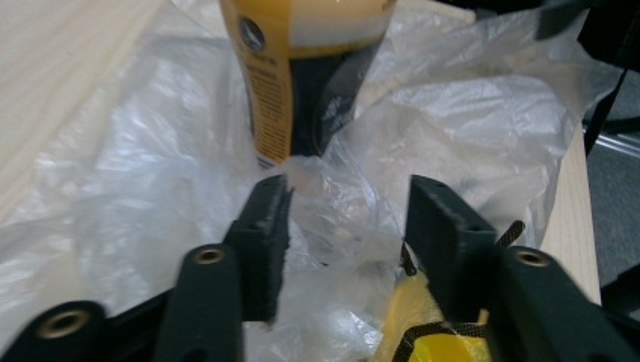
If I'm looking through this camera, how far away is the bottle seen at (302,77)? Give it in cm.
10.9 cm
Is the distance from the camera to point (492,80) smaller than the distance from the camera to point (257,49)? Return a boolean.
false
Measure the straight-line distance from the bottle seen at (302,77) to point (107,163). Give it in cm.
15.7 cm
